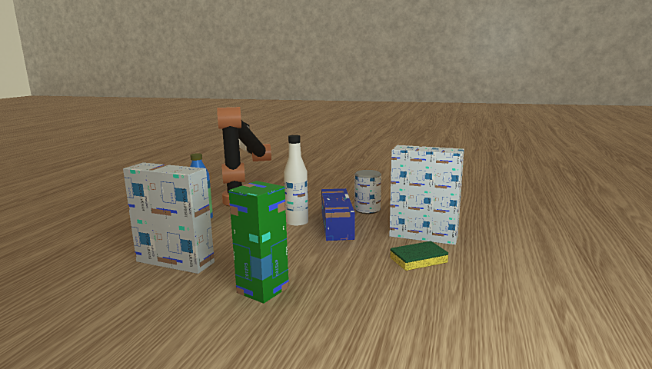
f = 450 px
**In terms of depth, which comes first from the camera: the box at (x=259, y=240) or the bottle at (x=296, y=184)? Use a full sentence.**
Looking at the box at (x=259, y=240) and the bottle at (x=296, y=184), the camera sits closer to the box.

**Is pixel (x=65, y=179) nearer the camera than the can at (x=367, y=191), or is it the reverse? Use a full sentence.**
Looking at pixel (x=65, y=179) and the can at (x=367, y=191), the camera sits closer to the can at (x=367, y=191).

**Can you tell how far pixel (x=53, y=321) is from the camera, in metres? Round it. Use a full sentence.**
Measured from the camera, pixel (x=53, y=321) is 0.77 meters away.

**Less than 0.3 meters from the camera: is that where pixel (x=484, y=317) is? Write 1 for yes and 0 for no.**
0

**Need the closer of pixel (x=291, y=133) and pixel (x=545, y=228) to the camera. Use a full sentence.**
Of pixel (x=291, y=133) and pixel (x=545, y=228), the one in front from the camera's view is pixel (x=545, y=228).

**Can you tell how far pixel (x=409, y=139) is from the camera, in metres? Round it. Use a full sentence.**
From the lens, pixel (x=409, y=139) is about 2.32 meters away.

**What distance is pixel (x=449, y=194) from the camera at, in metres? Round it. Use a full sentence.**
The picture puts pixel (x=449, y=194) at a depth of 1.02 meters.

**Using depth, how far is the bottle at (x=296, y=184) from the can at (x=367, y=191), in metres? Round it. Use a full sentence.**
The distance separating the bottle at (x=296, y=184) and the can at (x=367, y=191) is roughly 0.21 meters.

